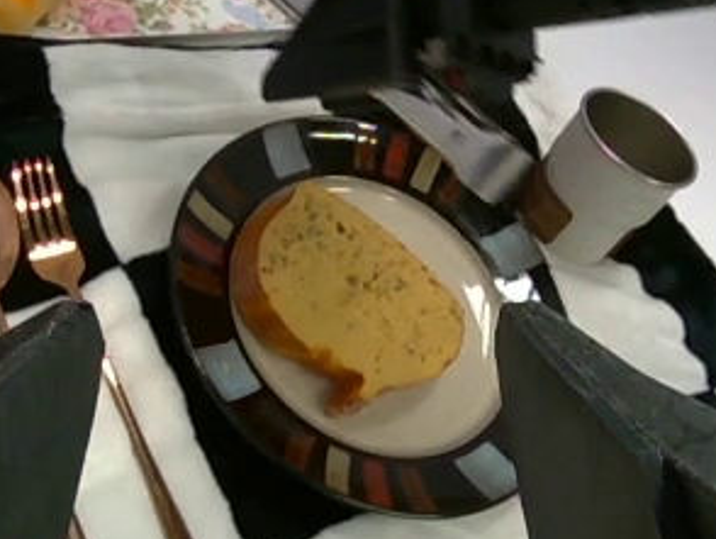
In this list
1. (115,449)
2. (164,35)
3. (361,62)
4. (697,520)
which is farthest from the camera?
(164,35)

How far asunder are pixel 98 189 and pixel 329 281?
0.120m

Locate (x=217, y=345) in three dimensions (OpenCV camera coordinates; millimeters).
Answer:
(-62, 33, 425)

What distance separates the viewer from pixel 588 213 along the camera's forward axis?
1.791 feet

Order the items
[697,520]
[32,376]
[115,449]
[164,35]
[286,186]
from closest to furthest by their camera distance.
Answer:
1. [697,520]
2. [32,376]
3. [115,449]
4. [286,186]
5. [164,35]

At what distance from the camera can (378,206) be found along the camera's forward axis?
1.709 ft

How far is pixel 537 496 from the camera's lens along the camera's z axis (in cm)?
12.5

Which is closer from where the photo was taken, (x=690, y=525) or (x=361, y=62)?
(x=690, y=525)

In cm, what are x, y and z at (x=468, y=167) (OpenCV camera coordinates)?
(4.4, -4.2, 38.5)

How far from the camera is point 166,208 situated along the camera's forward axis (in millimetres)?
464

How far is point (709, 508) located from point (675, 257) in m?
0.561

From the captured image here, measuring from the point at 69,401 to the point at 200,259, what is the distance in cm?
31.4

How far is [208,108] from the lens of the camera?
49.6 cm

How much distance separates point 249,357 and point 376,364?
5.8cm

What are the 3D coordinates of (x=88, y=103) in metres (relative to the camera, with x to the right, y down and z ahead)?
(-0.134, -0.082, 0.466)

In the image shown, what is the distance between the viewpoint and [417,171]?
536mm

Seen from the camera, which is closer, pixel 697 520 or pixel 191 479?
pixel 697 520

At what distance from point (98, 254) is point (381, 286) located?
135 millimetres

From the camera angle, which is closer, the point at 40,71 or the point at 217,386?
the point at 217,386

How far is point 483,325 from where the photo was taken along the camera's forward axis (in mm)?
510

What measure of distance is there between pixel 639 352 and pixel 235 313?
0.809 feet

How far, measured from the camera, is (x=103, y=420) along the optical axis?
397 millimetres

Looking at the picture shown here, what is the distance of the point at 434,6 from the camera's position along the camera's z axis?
351 millimetres
